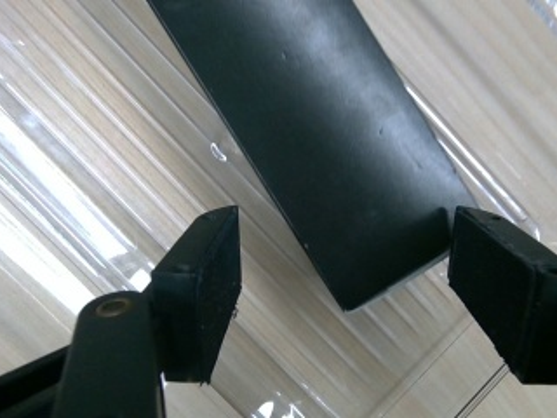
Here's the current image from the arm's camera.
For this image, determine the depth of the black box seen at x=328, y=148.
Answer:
4.8 inches
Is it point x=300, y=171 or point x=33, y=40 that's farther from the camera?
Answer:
point x=33, y=40
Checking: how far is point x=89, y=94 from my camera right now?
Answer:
6.4 inches
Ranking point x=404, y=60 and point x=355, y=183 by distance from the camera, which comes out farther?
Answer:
point x=404, y=60
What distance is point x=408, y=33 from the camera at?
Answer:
6.5 inches
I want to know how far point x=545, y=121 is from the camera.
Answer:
6.5 inches
